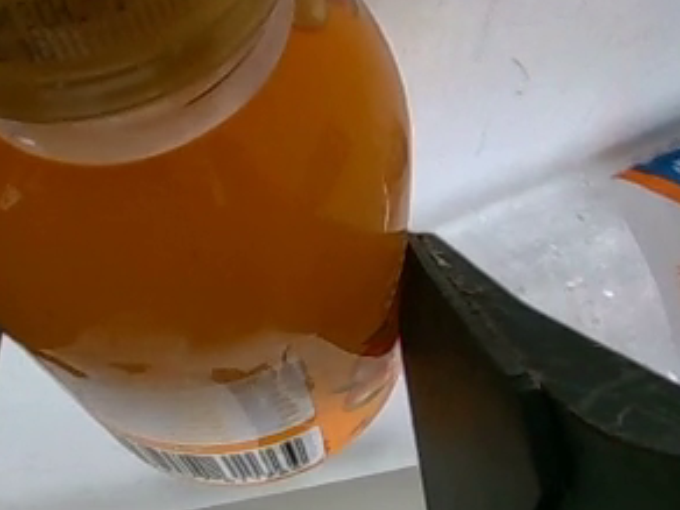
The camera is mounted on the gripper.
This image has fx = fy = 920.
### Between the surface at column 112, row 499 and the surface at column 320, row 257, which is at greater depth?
Depth comparison of the surface at column 112, row 499 and the surface at column 320, row 257: the farther is the surface at column 112, row 499.

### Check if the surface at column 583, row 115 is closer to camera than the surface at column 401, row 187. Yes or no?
no

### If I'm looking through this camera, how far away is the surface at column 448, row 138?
The distance between the camera and the surface at column 448, row 138 comes out to 21.5 cm.

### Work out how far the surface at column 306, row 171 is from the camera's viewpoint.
Relative to the camera, the surface at column 306, row 171 sits at a depth of 10.3 cm.

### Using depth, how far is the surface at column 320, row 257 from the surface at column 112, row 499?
distance from the surface at column 320, row 257 to the surface at column 112, row 499 is roughly 59.5 cm

